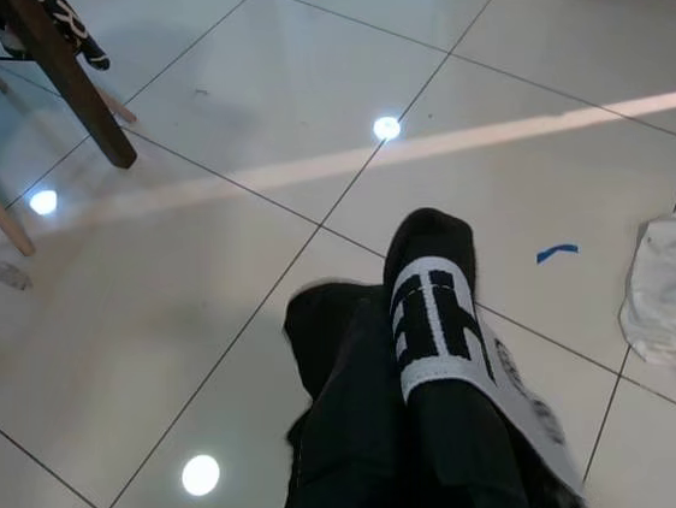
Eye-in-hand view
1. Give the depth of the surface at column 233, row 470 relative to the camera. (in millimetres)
~722 mm.
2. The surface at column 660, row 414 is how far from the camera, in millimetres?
~726 mm.
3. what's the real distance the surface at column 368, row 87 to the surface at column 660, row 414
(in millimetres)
~836 mm.
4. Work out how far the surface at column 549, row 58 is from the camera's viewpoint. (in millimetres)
~1104 mm.
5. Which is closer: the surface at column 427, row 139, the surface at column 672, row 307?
The surface at column 672, row 307.
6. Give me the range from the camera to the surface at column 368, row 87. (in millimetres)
~1087 mm.
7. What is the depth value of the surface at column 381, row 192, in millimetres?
~949 mm.
